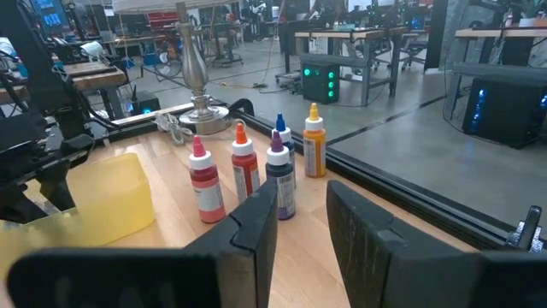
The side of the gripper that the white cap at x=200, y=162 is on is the left.
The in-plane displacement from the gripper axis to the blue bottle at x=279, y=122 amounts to 0.1 centimetres right and 4.2 centimetres down.
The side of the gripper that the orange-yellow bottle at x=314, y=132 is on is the right.
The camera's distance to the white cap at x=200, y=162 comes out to 33.4 centimetres.
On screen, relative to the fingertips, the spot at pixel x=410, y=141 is higher.
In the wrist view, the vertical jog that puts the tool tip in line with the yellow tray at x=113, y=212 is 13.2 centimetres down.
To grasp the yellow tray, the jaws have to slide left.
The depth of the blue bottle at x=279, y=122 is 39.8 centimetres.
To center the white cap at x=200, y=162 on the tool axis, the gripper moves 9.7 centimetres left and 7.2 centimetres down.
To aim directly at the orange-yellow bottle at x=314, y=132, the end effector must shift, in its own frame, down.
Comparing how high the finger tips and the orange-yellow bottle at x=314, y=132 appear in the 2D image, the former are lower.
